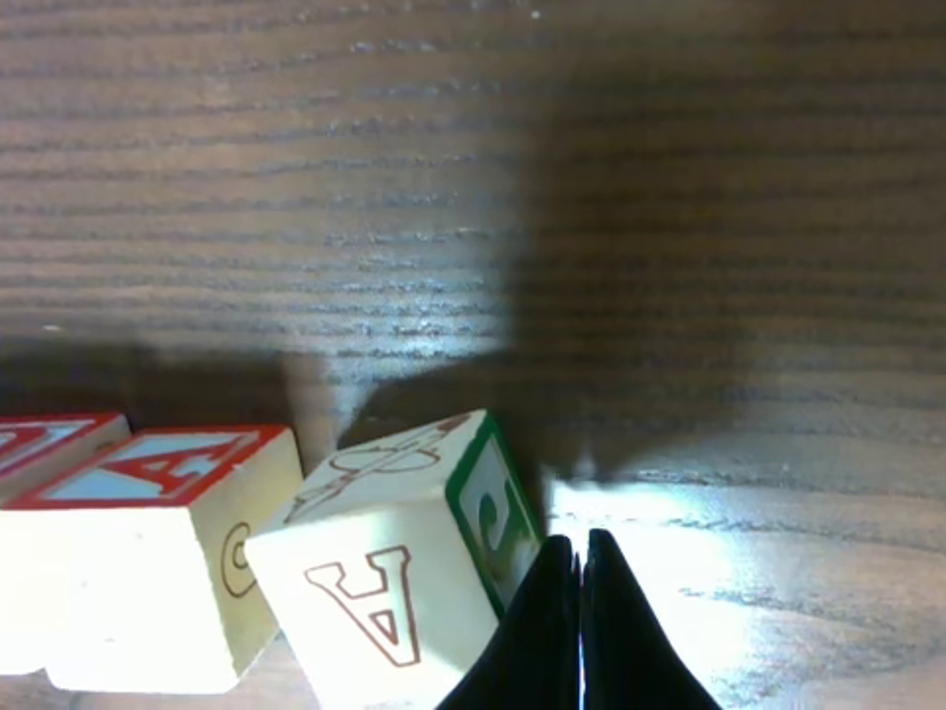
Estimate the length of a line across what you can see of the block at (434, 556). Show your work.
Real size ~ 4.0 cm
Endpoints: (279, 624), (532, 514)
Size in pixels = sqrt((532 - 279)**2 + (624 - 514)**2) = 276 px
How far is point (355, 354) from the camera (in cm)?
10.7
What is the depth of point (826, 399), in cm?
10.2
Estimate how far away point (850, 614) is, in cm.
11.2
